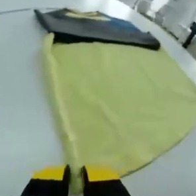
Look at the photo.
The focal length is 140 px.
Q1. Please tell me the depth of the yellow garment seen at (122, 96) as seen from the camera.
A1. 18.8cm.

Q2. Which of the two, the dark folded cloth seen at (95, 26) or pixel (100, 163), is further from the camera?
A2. The dark folded cloth seen at (95, 26).

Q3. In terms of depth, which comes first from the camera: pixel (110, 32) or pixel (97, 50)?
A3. Pixel (97, 50).

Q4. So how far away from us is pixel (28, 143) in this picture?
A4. 11.3cm.

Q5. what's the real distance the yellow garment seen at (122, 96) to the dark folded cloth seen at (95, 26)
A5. 20.9cm.

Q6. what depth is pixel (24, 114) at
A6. 12.8cm.

